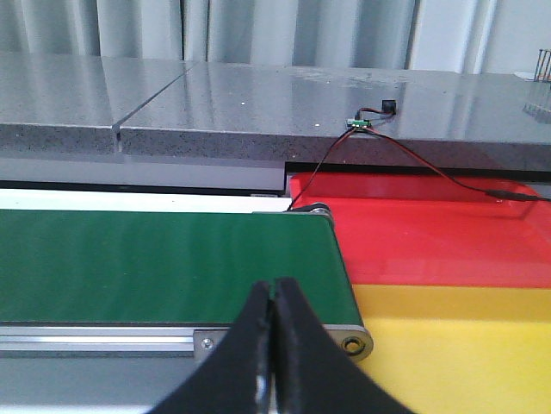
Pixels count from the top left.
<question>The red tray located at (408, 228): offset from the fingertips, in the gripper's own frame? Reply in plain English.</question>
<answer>The hand-frame displacement from the fingertips to the red tray located at (408, 228) is 16.1 centimetres to the right, 14.9 centimetres down and 37.9 centimetres forward.</answer>
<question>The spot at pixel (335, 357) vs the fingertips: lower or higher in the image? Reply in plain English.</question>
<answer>The spot at pixel (335, 357) is lower in the image.</answer>
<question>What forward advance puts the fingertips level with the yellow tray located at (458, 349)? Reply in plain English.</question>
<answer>Moving straight along its axis, the tool tip reaches the level of the yellow tray located at (458, 349) after 18.5 centimetres.</answer>
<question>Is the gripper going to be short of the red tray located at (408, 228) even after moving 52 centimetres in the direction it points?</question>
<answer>No.</answer>
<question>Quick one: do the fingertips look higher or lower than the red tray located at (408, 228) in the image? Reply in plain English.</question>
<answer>The fingertips are lower in the image.</answer>
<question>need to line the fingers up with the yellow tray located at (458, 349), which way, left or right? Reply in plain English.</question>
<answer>Horizontally, the yellow tray located at (458, 349) is offset from the gripper to the right.</answer>
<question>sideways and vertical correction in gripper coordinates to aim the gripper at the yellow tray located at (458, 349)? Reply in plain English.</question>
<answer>In the tool frame, pointing the fingers straight at the yellow tray located at (458, 349) calls for a shift of 14.6 centimetres to the right and 16.7 centimetres down.</answer>
